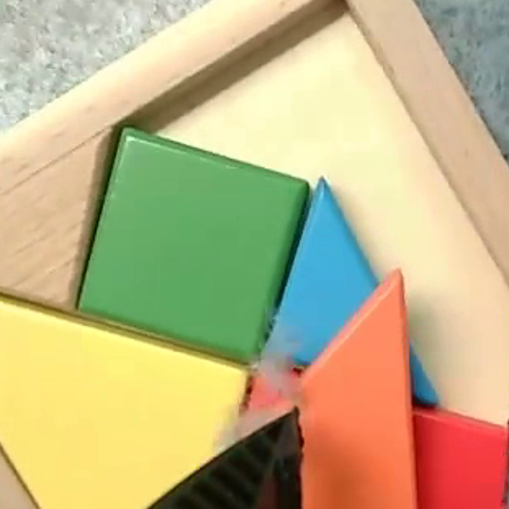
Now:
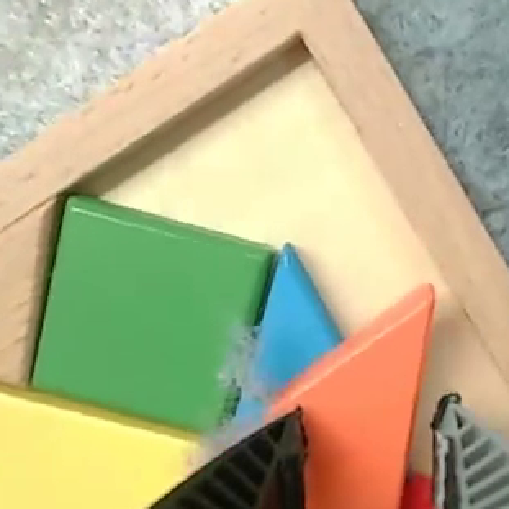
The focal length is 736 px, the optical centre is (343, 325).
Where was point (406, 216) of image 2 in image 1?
[433, 156]
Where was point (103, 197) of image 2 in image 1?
[156, 133]
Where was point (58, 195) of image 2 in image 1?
[114, 126]
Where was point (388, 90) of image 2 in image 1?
[419, 35]
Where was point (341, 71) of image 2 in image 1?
[377, 17]
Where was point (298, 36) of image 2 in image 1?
out of view
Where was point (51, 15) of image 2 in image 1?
out of view
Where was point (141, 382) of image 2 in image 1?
[182, 304]
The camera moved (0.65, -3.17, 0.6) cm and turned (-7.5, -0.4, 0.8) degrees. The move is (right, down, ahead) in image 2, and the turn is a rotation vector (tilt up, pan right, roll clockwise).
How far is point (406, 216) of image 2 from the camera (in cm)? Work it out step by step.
Same point in image 1: (433, 156)
Lens distortion: small
Corrected for the turn = (433, 156) rotated by (7.5, 0.4, -0.8) degrees = (439, 49)
Disparity in y = 49 − 216 = -167 px
Pixels from centre = 49 − 325 = -276 px
Depth = (focal length × move down − pixels from centre × move ahead) / disparity = (736 × (-3.17) − (-276) × 0.6) / (-167) = (-2333.12 − (-165.6)) / (-167) = -2167.52 / (-167) = 13.0 cm
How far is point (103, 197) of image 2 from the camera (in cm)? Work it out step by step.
Same point in image 1: (156, 133)
Lens distortion: small
Corrected for the turn = (156, 133) rotated by (7.5, 0.4, -0.8) degrees = (150, 29)
Disparity in y = 29 − 197 = -168 px
Pixels from centre = 29 − 325 = -296 px
Depth = (focal length × move down − pixels from centre × move ahead) / disparity = (736 × (-3.17) − (-296) × 0.6) / (-168) = (-2333.12 − (-177.6)) / (-168) = -2155.52 / (-168) = 12.8 cm
